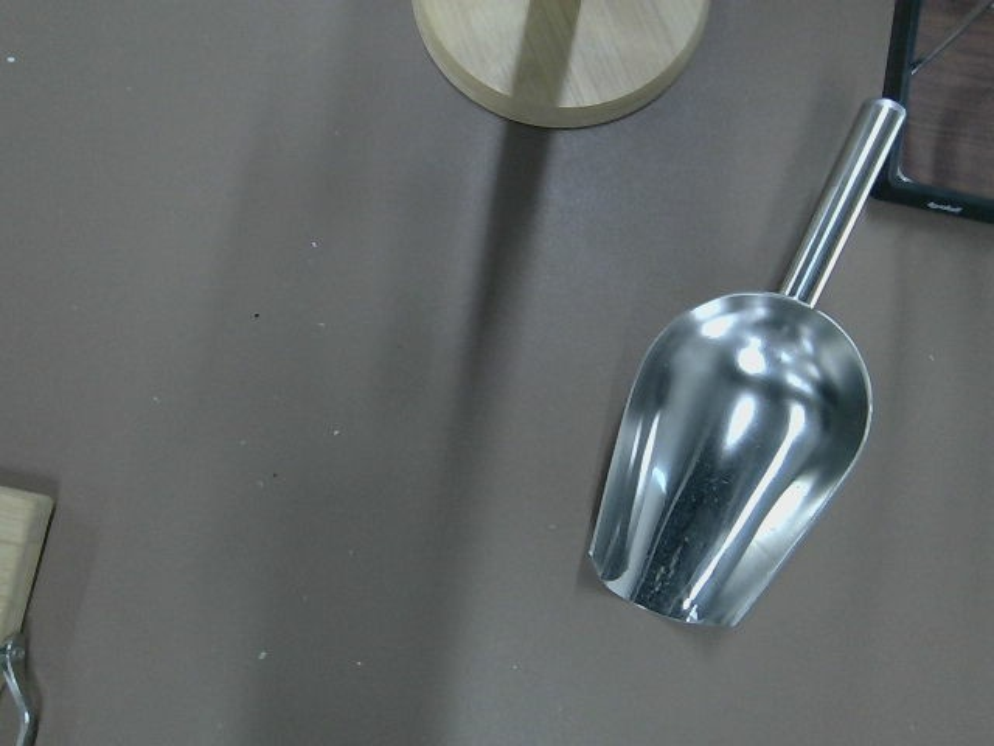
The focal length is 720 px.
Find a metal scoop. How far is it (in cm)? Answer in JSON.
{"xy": [747, 418], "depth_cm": 30.9}
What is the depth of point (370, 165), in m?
0.36
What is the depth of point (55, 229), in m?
0.35
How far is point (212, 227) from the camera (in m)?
0.35
